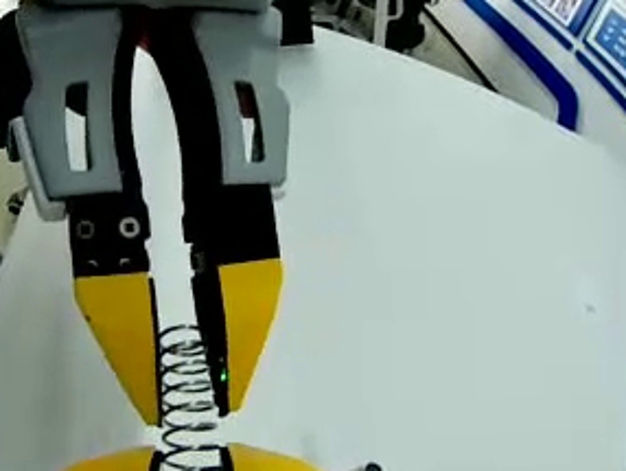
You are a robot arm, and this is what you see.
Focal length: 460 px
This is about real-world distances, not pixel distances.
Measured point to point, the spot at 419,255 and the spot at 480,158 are 0.260 metres apart.
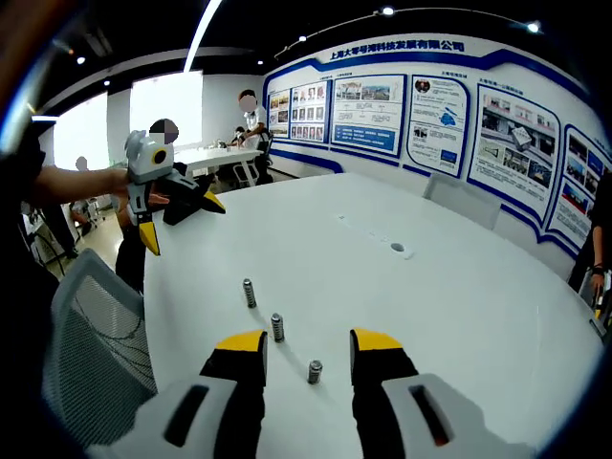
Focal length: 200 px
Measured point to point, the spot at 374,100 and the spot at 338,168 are 1.195 metres apart.
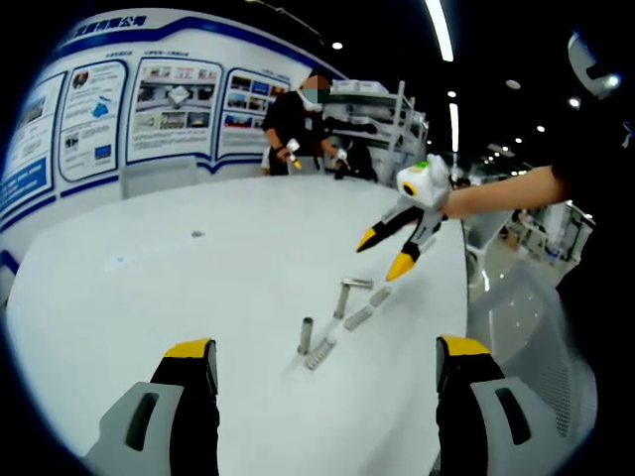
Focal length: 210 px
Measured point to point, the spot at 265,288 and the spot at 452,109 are 5.343 metres apart.
